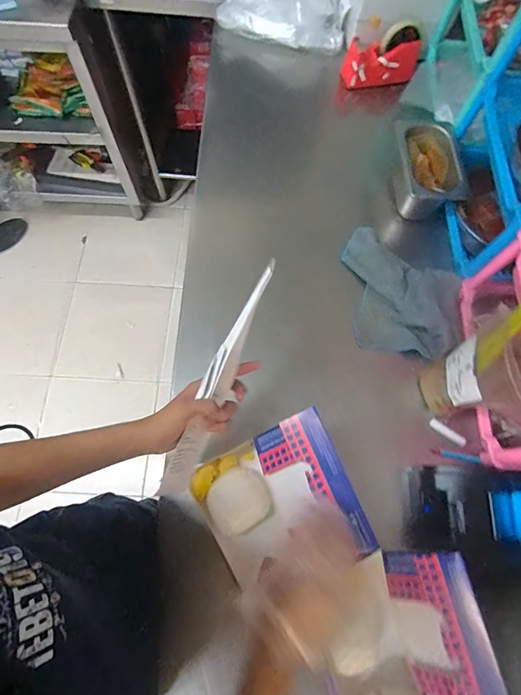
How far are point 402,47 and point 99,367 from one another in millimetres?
1270

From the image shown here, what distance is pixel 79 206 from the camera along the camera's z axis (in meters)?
1.497

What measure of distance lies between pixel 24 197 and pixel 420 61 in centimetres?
134.9

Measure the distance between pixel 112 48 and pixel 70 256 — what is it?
73.5 centimetres

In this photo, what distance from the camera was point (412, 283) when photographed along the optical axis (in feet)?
2.114

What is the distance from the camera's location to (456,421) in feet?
1.991

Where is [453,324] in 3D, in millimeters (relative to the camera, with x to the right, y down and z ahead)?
(317, -38, 620)

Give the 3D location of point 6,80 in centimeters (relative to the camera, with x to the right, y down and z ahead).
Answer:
(-81.0, -85.3, 120.9)

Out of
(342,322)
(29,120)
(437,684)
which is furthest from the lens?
(29,120)

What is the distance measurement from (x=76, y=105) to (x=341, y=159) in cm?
82.1

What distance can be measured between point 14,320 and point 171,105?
1.018m

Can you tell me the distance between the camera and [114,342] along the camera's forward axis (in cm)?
141.8

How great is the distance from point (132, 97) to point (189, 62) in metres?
0.240

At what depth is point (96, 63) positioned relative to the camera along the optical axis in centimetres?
107.0

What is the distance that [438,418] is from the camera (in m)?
0.595

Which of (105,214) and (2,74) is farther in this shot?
(105,214)

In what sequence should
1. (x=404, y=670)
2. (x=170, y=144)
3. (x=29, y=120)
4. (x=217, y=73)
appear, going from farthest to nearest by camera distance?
(x=170, y=144) → (x=29, y=120) → (x=217, y=73) → (x=404, y=670)

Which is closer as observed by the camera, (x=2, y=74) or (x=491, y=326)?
(x=491, y=326)

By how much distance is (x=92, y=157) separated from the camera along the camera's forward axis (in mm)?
1376

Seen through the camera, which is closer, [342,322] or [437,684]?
[437,684]

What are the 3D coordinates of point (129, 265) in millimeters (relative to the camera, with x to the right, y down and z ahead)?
(-524, -326, 1511)

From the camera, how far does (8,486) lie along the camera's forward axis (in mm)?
390

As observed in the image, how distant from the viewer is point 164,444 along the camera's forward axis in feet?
1.451
